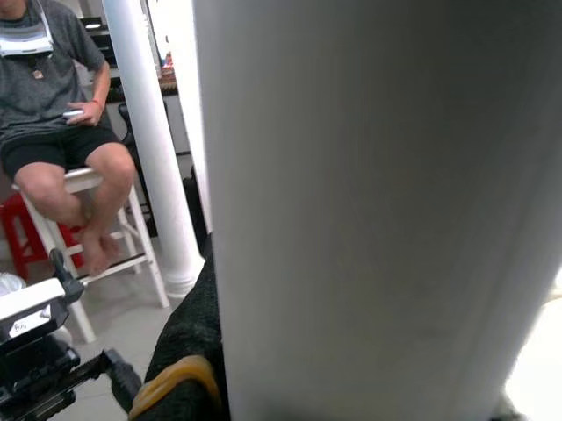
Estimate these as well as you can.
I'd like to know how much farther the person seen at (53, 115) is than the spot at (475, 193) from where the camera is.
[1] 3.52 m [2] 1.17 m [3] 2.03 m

2

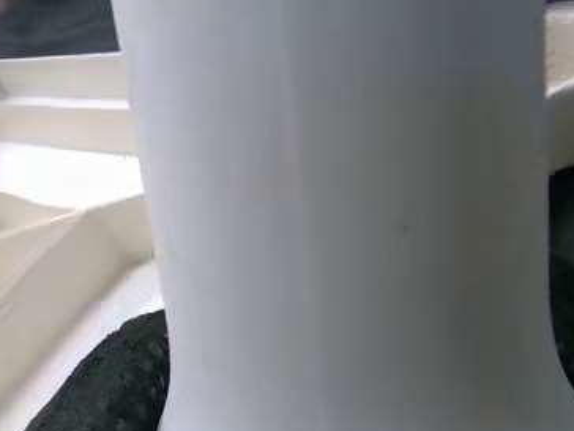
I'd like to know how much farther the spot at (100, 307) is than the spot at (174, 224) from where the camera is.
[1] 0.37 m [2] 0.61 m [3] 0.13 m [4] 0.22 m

4

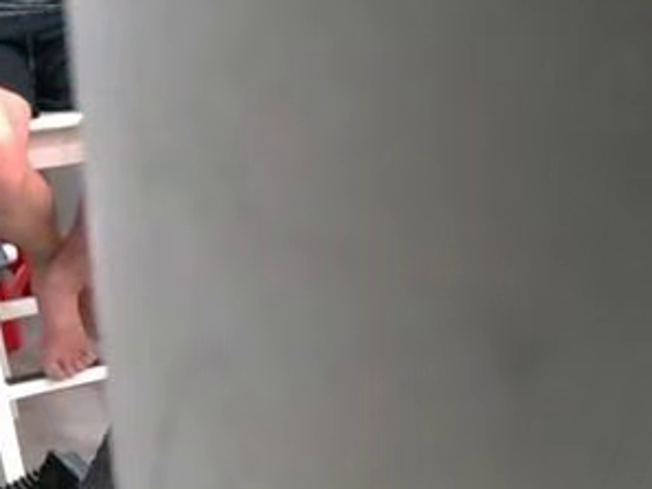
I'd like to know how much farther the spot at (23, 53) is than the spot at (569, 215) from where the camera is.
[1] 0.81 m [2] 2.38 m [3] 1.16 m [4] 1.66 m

3

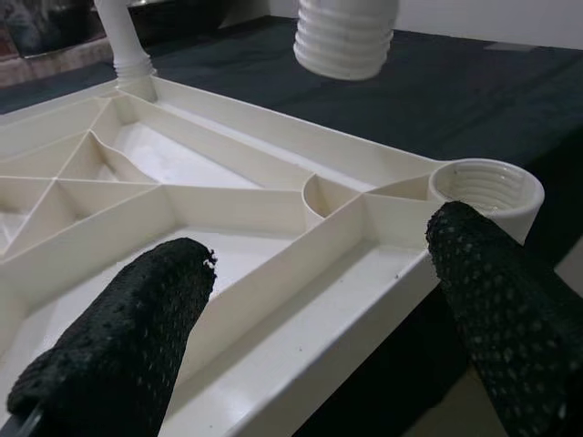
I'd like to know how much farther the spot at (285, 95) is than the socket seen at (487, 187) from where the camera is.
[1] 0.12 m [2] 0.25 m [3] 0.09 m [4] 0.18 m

2

